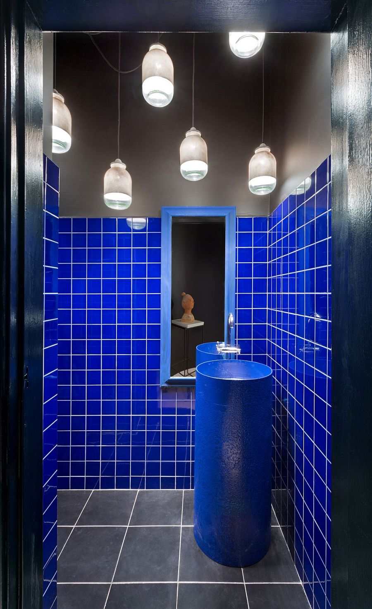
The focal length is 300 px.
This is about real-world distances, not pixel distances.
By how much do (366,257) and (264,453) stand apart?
1433 millimetres

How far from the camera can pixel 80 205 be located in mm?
2393

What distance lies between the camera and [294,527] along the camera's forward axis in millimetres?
1677

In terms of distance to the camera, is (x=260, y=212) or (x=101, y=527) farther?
(x=260, y=212)

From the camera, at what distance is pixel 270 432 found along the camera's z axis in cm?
170

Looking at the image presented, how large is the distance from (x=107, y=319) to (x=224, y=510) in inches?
59.3

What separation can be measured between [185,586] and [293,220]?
2.04 meters

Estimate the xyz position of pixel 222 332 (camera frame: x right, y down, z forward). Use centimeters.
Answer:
(30, 23, 244)

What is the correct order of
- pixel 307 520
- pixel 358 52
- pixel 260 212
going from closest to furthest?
pixel 358 52 < pixel 307 520 < pixel 260 212

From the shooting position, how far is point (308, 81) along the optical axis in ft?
5.25

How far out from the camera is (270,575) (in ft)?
5.27

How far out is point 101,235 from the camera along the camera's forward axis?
238 cm

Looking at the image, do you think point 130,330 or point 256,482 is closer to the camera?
point 256,482

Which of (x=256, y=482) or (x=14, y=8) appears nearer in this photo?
(x=14, y=8)

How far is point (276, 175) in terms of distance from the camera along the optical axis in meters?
2.11

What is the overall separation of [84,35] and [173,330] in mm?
2449

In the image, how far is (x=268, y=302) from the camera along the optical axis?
2.37 meters

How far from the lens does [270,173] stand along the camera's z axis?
1.84 metres

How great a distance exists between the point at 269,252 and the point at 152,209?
99 cm

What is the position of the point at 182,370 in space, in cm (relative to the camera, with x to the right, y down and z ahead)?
(-3, 54, 243)

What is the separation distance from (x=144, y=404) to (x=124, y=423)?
23 cm

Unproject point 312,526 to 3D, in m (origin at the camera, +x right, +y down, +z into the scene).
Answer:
(0.59, 1.03, 1.39)

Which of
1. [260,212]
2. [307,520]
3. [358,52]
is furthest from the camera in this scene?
[260,212]
